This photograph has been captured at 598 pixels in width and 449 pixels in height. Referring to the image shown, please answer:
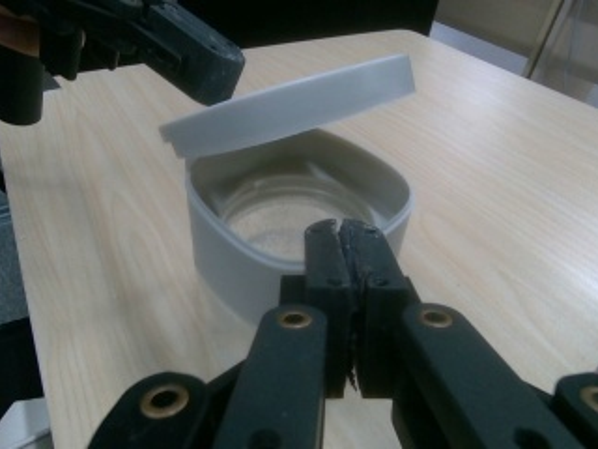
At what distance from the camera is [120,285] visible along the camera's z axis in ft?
0.778

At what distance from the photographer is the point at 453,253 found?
27.3 cm

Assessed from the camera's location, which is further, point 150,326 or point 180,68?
point 150,326

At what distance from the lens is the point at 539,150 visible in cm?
38.8

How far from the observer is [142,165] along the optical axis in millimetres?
329

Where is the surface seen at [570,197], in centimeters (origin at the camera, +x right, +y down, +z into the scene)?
(22.5, -2.2, 33.2)

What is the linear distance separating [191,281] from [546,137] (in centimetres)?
37.8

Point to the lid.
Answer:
(288,103)

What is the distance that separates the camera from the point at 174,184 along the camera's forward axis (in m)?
0.313

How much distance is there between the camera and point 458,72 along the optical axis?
534 millimetres

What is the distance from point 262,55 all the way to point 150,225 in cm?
34.4

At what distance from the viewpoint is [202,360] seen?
20.4cm

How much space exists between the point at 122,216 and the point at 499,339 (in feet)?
0.821

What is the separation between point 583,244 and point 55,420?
0.339 meters

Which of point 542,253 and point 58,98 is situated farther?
point 58,98

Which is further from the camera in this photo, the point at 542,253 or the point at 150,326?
the point at 542,253

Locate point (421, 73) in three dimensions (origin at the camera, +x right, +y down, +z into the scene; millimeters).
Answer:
(158, -194, 521)

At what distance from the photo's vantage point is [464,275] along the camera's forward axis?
0.258 m
